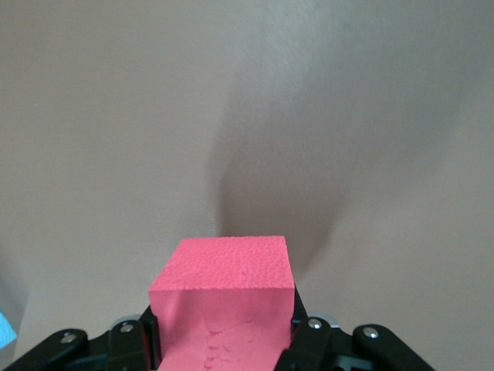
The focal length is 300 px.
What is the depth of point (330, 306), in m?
0.211
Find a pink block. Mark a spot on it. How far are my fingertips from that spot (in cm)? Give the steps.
Where the fingertips would meet: at (229, 295), depth ≈ 16.4 cm
Pink block: at (221, 297), depth ≈ 11.3 cm
Ahead = object depth - fingertip depth = 11.3 - 16.4 = -5.1 cm
Right of the fingertips ≈ 0.1 cm
Down from the fingertips ≈ -1.8 cm
Straight-line distance = sqrt(ahead^2 + right^2 + down^2) = sqrt((-5.1)^2 + 0.1^2 + (-1.8)^2) = 5.4 cm
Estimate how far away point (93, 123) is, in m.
0.215
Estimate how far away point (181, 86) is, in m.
0.203
